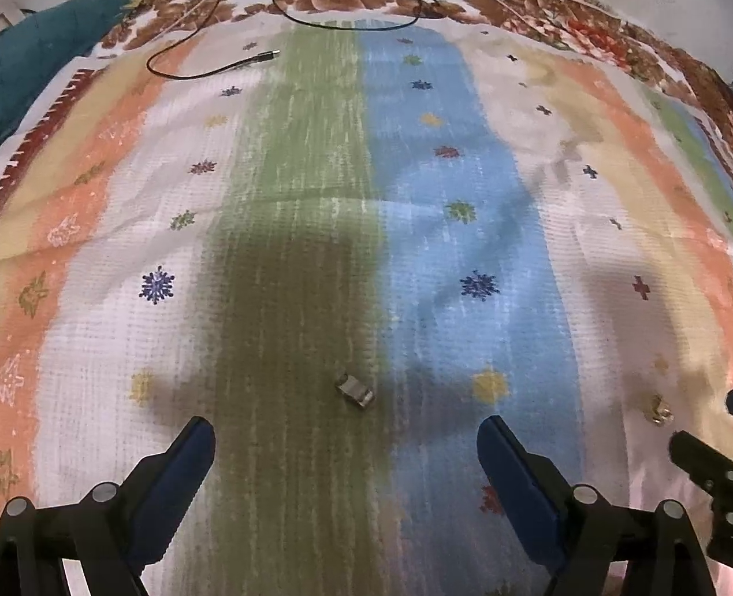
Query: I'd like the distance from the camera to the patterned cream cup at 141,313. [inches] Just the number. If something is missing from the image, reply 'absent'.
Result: absent
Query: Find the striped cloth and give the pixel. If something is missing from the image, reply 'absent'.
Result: 317,187
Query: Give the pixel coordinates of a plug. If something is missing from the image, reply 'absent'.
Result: 266,56
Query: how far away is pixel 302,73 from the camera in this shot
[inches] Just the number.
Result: 12
